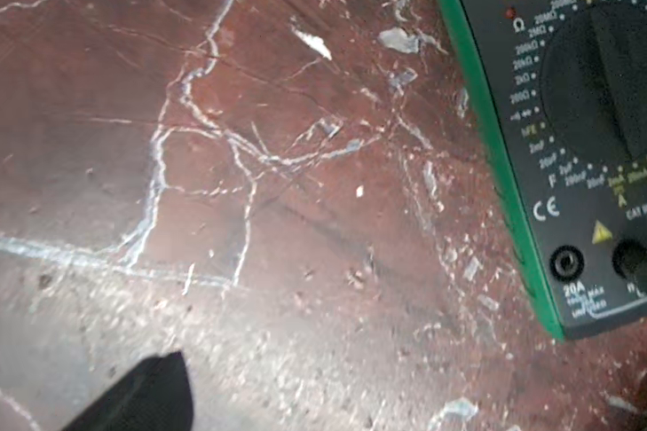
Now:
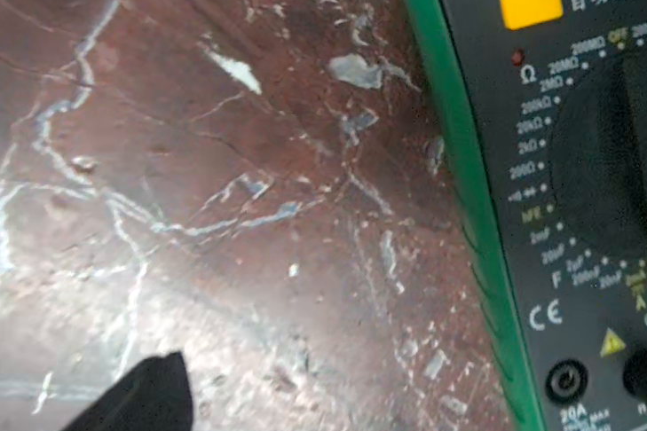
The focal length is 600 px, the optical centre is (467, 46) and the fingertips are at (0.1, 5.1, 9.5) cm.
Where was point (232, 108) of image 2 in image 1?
[311, 70]
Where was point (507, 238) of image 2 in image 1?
[511, 148]
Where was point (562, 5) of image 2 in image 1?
out of view
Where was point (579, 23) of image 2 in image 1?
out of view
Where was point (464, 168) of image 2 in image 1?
[477, 99]
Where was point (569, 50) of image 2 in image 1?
[549, 6]
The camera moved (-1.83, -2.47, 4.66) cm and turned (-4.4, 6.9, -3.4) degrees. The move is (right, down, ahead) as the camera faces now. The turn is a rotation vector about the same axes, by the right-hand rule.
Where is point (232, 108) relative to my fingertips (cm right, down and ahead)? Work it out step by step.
In image 1: (311, 70)
Lens distortion: small
With the camera's turn undone = (311, 70) rotated by (4.4, -6.9, 3.4) degrees = (231, 12)
Shift in y = 12 - 108 = -96 px
Pixels from centre = 12 - 46 = -34 px
Depth = (focal length × move down - pixels from centre × move ahead) / shift = (600 × (-2.47) - (-34) × 4.66) / (-96) = (-1482 - (-158.44)) / (-96) = -1323.56 / (-96) = 13.8 cm
Right of the camera = (x - centre x) × depth / focal length = (232 - 467) × 13.8 / 600 = -5.4 cm
Down from the camera = (y - centre y) × depth / focal length = (108 - 46) × 13.8 / 600 = 1.4 cm
Offset = (right, down, depth) - fingertips = (-5.4, 1.4, 13.8) - (0.1, 5.1, 9.5) = (-5.5, -3.7, 4.3) cm
Between the fingers? no
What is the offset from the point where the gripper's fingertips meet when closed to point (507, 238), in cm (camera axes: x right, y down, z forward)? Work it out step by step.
In image 1: (511, 148)
Lens distortion: small
With the camera's turn undone = (511, 148) rotated by (4.4, -6.9, 3.4) degrees = (434, 101)
Shift in y = 101 - 238 = -137 px
Pixels from centre = 101 - 46 = 55 px
Depth = (focal length × move down - pixels from centre × move ahead) / shift = (600 × (-2.47) - 55 × 4.66) / (-137) = (-1482 - 256.3) / (-137) = -1738.3 / (-137) = 12.7 cm
Right of the camera ≈ 0.8 cm
Down from the camera ≈ 3.8 cm
Offset = (right, down, depth) - fingertips = (0.8, 3.8, 12.7) - (0.1, 5.1, 9.5) = (0.7, -1.3, 3.2) cm
Between the fingers? no
